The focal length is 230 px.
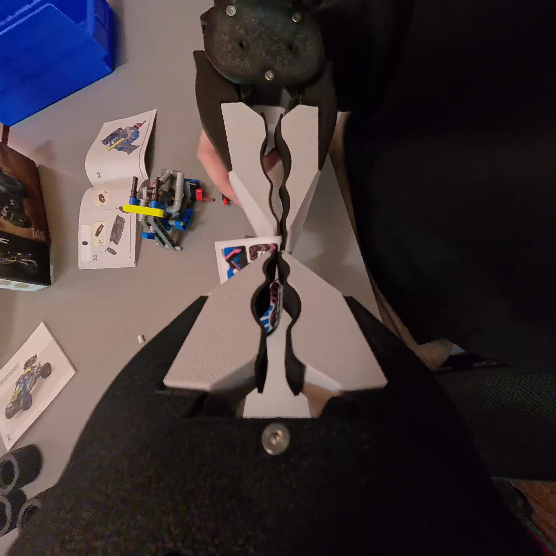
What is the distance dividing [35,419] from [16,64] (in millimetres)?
556

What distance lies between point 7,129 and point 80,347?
52.0 cm

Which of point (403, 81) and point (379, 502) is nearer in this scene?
point (379, 502)

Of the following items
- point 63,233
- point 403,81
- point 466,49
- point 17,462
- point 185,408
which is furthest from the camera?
point 63,233

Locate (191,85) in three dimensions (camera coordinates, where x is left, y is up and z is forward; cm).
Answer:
(13.8, 30.7, 37.3)

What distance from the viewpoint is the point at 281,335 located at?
0.256 meters

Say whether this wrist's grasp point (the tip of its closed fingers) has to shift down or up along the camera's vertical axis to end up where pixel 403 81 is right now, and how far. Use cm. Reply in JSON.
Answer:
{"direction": "up", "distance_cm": 15.4}

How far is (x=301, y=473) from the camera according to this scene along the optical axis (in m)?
0.045

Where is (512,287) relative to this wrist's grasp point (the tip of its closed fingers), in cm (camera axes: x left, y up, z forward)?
(-17.1, -2.1, 1.7)

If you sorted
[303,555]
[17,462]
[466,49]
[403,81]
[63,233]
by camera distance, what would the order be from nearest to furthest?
1. [303,555]
2. [466,49]
3. [403,81]
4. [17,462]
5. [63,233]

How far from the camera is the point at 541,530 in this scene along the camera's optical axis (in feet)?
1.853

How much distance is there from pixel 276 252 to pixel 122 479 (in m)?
0.117

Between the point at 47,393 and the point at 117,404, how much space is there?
38.8cm

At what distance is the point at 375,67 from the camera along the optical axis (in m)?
0.214

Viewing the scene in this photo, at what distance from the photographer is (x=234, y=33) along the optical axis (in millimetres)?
139

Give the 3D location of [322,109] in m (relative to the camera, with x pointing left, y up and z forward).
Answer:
(-0.029, 0.110, 0.152)

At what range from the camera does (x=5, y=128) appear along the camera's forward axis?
0.484 meters

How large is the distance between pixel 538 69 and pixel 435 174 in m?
0.068

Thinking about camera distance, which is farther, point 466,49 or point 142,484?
point 466,49

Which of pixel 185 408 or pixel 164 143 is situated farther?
pixel 164 143

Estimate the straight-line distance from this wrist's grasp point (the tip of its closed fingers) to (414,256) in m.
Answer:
0.145

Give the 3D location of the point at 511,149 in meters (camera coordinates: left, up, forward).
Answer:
(-0.143, 0.078, 0.143)

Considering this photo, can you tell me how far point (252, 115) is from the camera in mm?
145

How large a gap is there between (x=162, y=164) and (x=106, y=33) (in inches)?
11.88

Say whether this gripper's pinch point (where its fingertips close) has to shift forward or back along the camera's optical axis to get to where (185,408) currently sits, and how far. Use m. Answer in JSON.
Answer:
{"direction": "back", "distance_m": 0.094}

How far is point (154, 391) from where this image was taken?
2.47 inches

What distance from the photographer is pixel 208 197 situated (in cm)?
31.3
